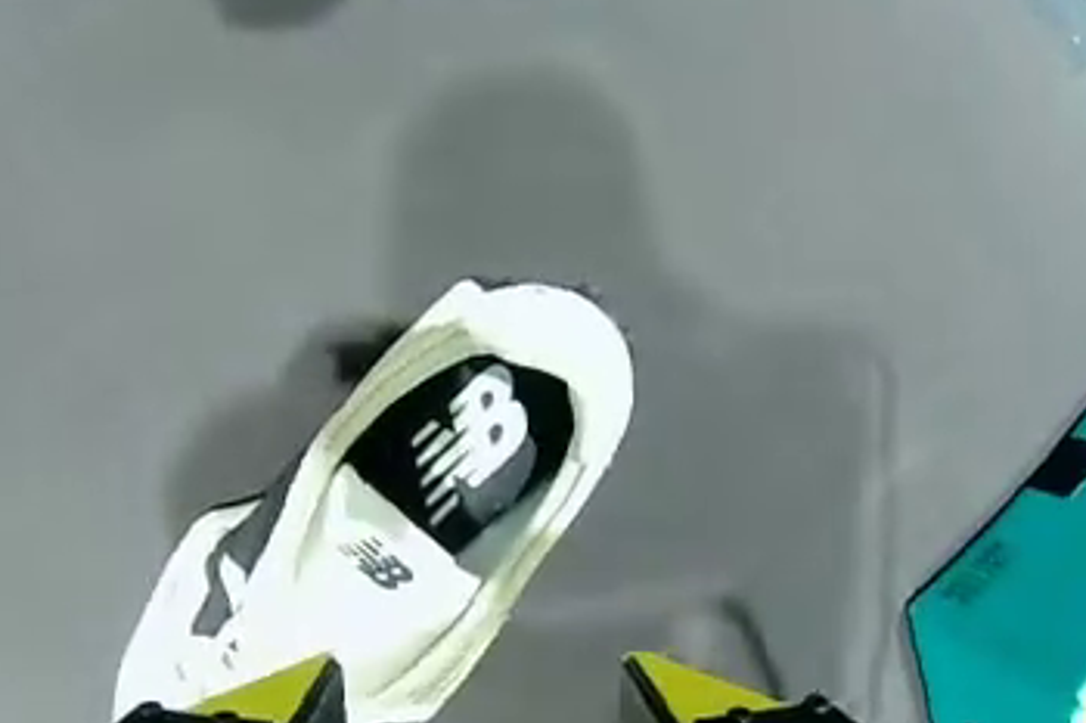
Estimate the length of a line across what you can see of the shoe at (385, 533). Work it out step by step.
Physical size ~ 8.1 cm
Endpoints: (293, 467), (508, 620)
Size in the image = sqrt((508 - 293)**2 + (620 - 467)**2) = 264 px
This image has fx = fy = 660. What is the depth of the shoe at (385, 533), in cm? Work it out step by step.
Depth = focal length * physical size / size in the image = 660 * 8.1 / 264 = 20.2 cm
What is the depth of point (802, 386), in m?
0.298
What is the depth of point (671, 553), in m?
0.300
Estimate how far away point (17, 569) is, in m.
0.272
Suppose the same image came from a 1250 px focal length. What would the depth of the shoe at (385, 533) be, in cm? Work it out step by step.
Depth = focal length * physical size / size in the image = 1250 * 8.1 / 264 = 38.4 cm
